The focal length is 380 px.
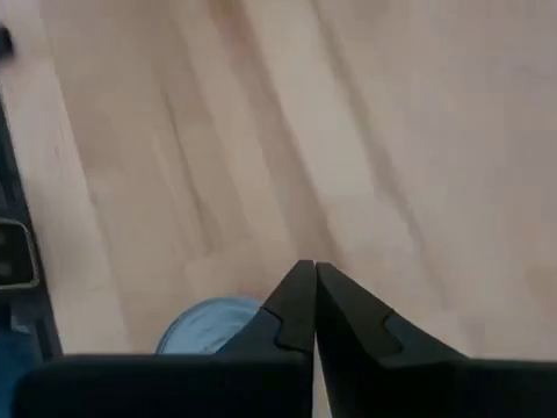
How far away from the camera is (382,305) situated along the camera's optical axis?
0.253ft

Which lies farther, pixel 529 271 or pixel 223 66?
pixel 223 66

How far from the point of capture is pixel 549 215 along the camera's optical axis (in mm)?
213

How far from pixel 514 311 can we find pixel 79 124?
0.981 ft

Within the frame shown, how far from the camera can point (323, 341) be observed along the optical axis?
0.09m

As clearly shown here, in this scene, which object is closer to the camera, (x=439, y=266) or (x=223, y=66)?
(x=439, y=266)

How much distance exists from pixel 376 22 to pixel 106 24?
0.19m

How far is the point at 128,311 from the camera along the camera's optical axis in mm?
237

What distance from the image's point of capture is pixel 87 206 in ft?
0.82

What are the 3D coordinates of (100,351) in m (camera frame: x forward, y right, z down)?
(0.235, -0.112, 0.089)

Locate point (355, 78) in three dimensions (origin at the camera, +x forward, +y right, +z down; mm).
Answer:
(239, 49, -83)

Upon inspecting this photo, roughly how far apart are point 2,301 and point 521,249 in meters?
0.30

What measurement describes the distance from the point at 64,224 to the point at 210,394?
255 millimetres

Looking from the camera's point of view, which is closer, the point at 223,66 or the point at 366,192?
the point at 366,192

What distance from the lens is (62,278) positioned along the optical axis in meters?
0.24

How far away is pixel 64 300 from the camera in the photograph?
0.24 m

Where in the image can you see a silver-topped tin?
(209, 329)

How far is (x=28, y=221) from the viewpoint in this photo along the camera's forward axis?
25.1 cm
